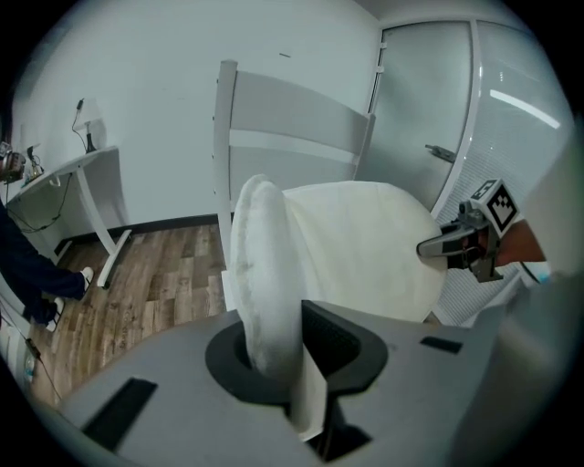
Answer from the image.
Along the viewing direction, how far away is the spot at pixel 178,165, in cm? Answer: Depth: 81.1 cm.
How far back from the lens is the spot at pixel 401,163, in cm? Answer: It's roughly 96.4 cm from the lens.
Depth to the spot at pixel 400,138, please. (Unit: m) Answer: That's 0.898 m.
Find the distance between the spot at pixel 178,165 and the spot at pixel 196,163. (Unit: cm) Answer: About 14.6 cm, straight-line.
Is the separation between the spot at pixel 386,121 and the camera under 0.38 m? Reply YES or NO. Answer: NO
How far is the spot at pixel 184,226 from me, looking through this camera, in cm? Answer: Approximately 110.2 cm.
